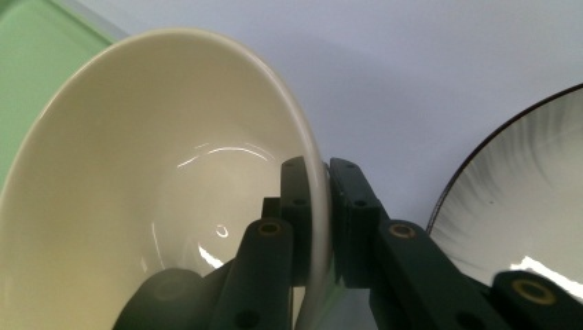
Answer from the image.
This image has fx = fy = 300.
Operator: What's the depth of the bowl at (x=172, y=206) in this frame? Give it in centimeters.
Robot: 14.8 cm.
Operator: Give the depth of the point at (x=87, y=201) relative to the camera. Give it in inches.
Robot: 5.5 in.
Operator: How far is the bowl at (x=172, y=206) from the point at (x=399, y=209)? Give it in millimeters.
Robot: 110 mm.
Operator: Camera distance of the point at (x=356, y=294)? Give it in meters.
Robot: 0.136 m.
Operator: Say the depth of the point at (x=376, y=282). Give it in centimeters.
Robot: 7.0 cm.
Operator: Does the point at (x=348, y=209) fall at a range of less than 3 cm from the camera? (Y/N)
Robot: N.
